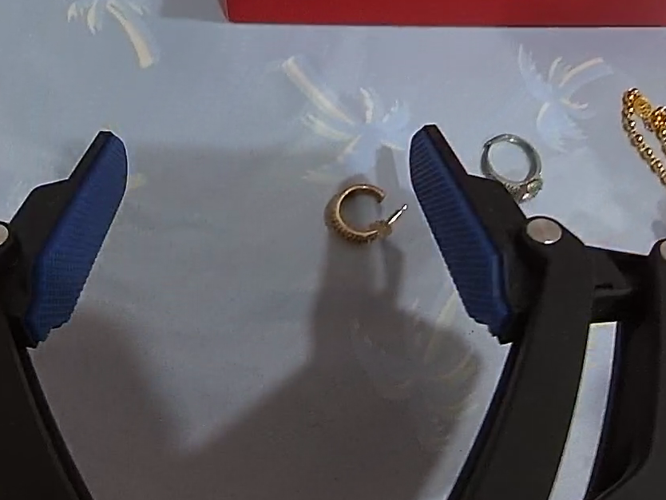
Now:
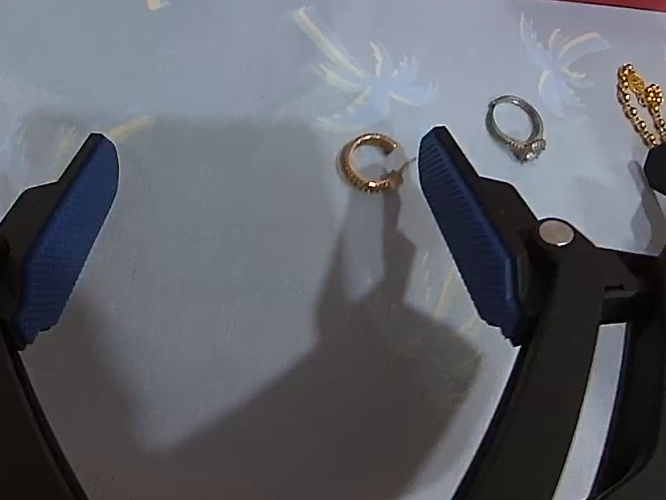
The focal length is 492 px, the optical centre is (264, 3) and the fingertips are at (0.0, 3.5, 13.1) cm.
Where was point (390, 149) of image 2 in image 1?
[379, 198]
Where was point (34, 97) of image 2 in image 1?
[35, 156]
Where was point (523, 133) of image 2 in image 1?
[519, 173]
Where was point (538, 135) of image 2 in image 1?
[535, 174]
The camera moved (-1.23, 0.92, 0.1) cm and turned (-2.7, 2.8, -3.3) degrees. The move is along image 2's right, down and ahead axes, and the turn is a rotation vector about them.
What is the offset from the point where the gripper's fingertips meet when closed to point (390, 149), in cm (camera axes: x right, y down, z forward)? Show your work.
Match in image 1: (379, 198)
Lens distortion: noticeable, but triangulation still works here
Without the rotation = (379, 198) rotated by (2.7, -2.8, 3.3) degrees = (342, 175)
Parallax in x = 342 - 390 = -48 px
Pixels from centre = 342 - 264 = 78 px
Depth = (focal length * move right - pixels from centre * move ahead) / parallax = (492 * (-1.23) - 78 * 0.1) / (-48) = (-605.16 - 7.8) / (-48) = -612.96 / (-48) = 12.8 cm
Right of the camera ≈ 3.5 cm
Down from the camera ≈ 4.0 cm
Offset = (right, down, depth) - fingertips = (3.5, 4.0, 12.8) - (0.0, 3.5, 13.1) = (3.5, 0.5, -0.3) cm
Is that point where the fingertips would close? maybe
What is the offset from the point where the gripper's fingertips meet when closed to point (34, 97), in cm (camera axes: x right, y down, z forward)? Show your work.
Match in image 1: (35, 156)
Lens distortion: too large to triangulate
Depth ≈ 13.5 cm
Right of the camera ≈ -6.9 cm
Down from the camera ≈ 2.8 cm
Offset = (right, down, depth) - fingertips = (-6.9, 2.8, 13.5) - (0.0, 3.5, 13.1) = (-6.9, -0.7, 0.4) cm
Is that point where the fingertips would close? no
